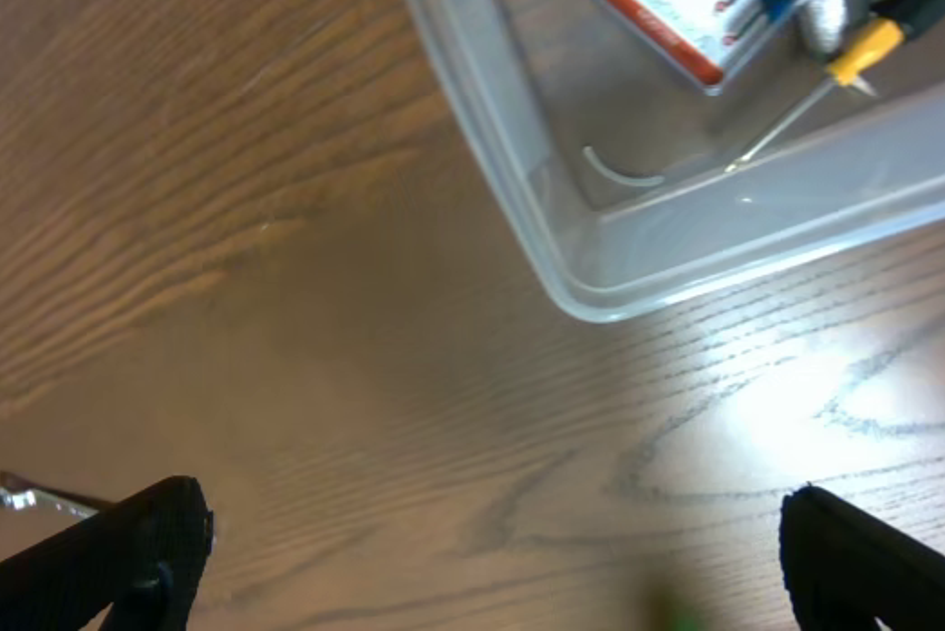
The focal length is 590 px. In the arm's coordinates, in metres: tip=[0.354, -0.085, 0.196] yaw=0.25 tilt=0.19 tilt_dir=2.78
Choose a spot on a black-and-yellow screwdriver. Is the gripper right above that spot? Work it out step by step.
Black-and-yellow screwdriver: at (879, 44)
Going straight down, the gripper lands at: (544, 299)
Error right in the picture ≈ 0.119 m
Error up in the picture ≈ 0.085 m
Picture right, in the arm's axes = (cos(yaw), sin(yaw)) = (cos(0.25), sin(0.25)) = (0.969, 0.247)
Picture up, in the arm's axes = (-sin(yaw), cos(yaw)) = (-0.247, 0.969)
Move = error right × picture right + error up × picture up = 0.119 × (0.969, 0.247) + 0.085 × (-0.247, 0.969) = (0.094, 0.112) m
New position = tip + move = (0.354, -0.085) + (0.094, 0.112) = (0.448, 0.027) m
Distance to move = √(0.094² + 0.112²) = 0.146 m
Lined up (within 0.02 m)? 0.146 ≥ 0.02, so no
